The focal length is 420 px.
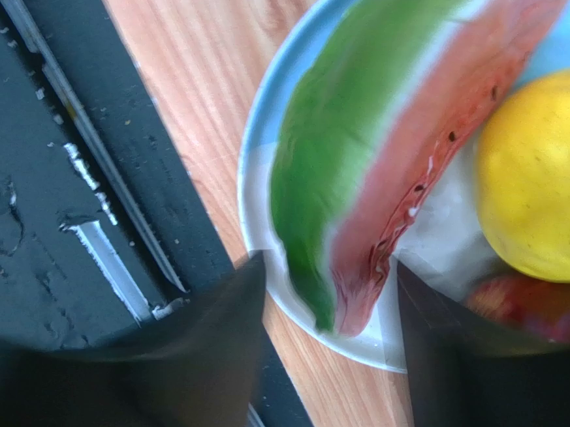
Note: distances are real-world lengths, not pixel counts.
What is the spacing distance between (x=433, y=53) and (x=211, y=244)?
5.77 inches

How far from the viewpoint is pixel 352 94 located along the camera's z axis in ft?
0.37

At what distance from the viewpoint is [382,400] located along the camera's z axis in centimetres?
25.4

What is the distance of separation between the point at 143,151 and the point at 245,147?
0.187 feet

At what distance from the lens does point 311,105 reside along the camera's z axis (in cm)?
12.1

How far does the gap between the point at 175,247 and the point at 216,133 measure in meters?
0.07

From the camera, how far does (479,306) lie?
16.2 centimetres

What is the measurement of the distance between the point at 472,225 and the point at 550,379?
16.1 cm

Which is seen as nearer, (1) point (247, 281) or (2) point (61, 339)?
(1) point (247, 281)

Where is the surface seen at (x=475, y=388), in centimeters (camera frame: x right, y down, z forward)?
(2.4, 2.3, 5.2)

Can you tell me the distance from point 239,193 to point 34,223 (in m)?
0.10

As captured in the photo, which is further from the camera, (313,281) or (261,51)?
(261,51)

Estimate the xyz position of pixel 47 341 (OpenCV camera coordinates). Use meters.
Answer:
(-0.121, 0.066, 0.228)

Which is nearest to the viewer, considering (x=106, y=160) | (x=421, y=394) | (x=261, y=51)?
(x=421, y=394)

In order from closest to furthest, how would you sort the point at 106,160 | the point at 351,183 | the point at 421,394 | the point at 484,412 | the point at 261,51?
the point at 484,412
the point at 421,394
the point at 351,183
the point at 261,51
the point at 106,160

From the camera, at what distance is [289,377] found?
24.6 cm

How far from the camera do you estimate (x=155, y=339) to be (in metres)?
0.08

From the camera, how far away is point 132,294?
218 millimetres

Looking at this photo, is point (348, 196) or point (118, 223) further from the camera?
point (118, 223)

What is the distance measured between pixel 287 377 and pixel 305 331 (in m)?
0.04

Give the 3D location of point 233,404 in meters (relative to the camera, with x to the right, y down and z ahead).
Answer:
(-0.011, 0.043, 0.096)

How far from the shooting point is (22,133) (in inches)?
7.18

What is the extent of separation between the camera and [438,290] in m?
0.10
